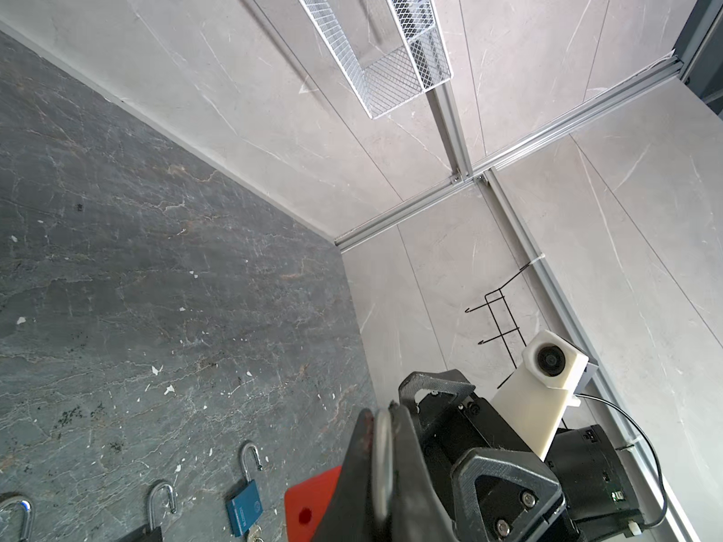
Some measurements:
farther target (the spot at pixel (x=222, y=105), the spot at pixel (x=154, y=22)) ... the spot at pixel (x=222, y=105)
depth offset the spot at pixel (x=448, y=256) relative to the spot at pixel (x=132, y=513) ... 520 mm
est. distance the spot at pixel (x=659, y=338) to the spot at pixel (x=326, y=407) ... 663 mm
